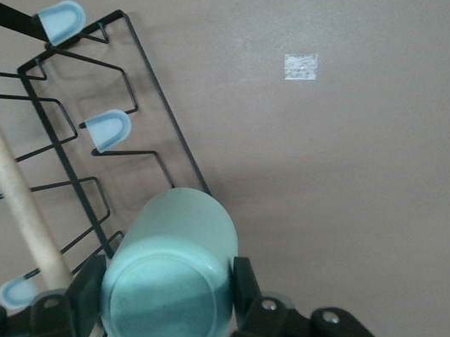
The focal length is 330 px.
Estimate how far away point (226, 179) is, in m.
0.335
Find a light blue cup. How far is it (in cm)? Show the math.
Location: (167, 299)
Opposite edges: (107, 271), (230, 271)
Size in pixels = 230 - 107 = 123 px
True size ≈ 5.1 cm
Depth = focal length * true size / size in pixels = 330 * 5.1 / 123 = 13.7 cm
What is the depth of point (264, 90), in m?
0.318
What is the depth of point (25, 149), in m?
0.366
